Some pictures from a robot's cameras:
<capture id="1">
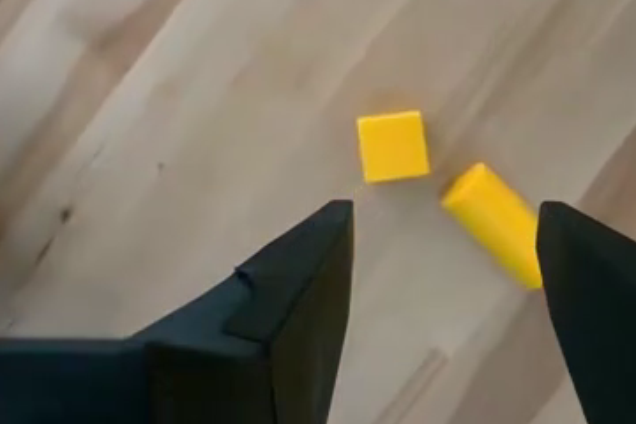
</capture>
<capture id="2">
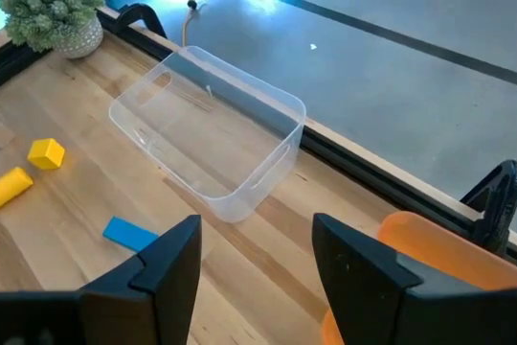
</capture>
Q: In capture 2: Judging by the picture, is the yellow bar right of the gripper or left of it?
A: left
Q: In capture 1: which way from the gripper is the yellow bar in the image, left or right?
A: right
